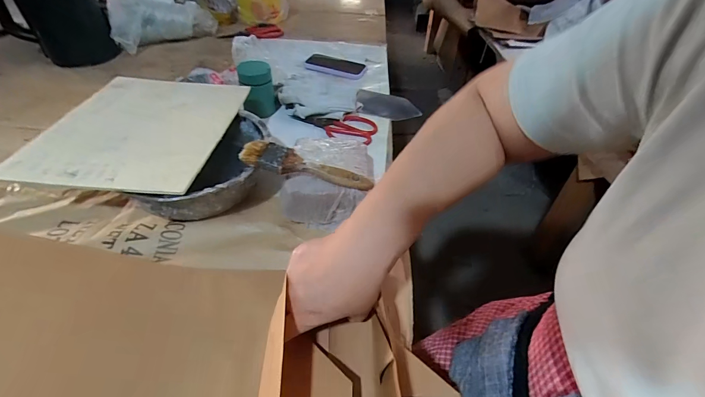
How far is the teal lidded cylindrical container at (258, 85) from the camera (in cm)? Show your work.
Edge pixels: (251, 60), (263, 118)
Real size ~ 11.5 cm
Size in pixels = sqrt((263 - 251)**2 + (118 - 60)**2) = 59 px
Focal length ~ 340 px
Distance from the camera = focal length * real size / size in pixels = 340 * 11.5 / 59 = 66.3 cm
